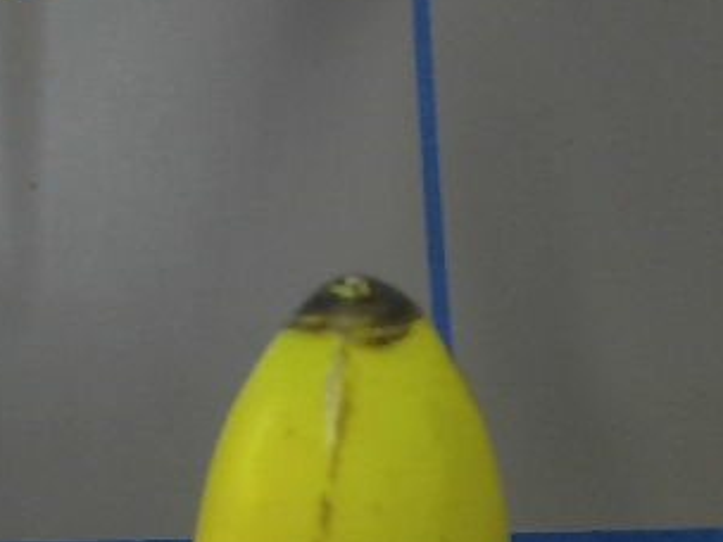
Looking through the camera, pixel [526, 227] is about 21.0 inches away.
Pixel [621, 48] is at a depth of 20.7 inches.
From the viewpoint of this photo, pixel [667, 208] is 19.6 inches away.
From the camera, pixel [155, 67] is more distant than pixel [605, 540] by 8.4 inches.
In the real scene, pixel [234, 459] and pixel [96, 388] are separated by 22.5 inches, point to point.
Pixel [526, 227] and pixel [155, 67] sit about 11.2 inches from each other.
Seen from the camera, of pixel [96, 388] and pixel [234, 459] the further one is pixel [96, 388].
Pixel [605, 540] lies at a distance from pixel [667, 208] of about 5.8 inches.
